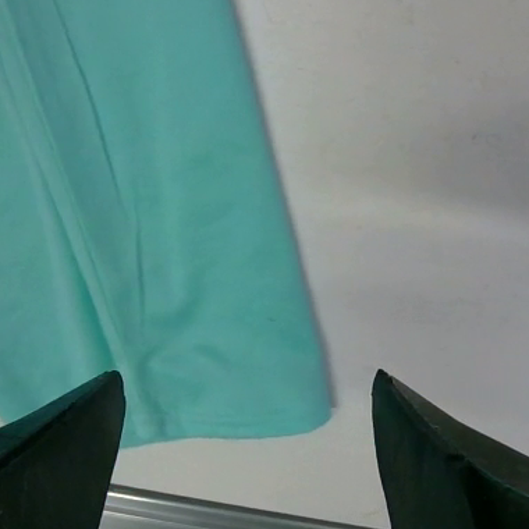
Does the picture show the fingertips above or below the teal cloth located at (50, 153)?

Below.

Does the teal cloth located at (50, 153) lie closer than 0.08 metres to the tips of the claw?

No.

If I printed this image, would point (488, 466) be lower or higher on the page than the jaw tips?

Lower.

